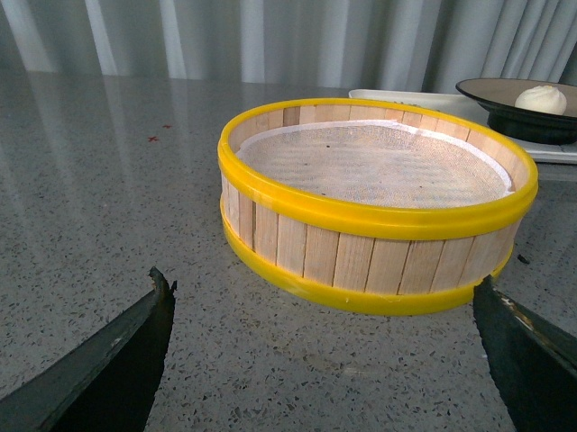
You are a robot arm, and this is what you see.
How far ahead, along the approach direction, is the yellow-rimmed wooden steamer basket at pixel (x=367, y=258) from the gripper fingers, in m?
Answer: Around 0.072 m forward.
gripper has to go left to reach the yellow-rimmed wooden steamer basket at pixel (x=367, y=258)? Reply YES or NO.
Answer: NO
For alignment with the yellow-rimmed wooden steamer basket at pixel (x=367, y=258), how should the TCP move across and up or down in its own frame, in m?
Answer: You'd move 0.032 m right and 0.039 m down.
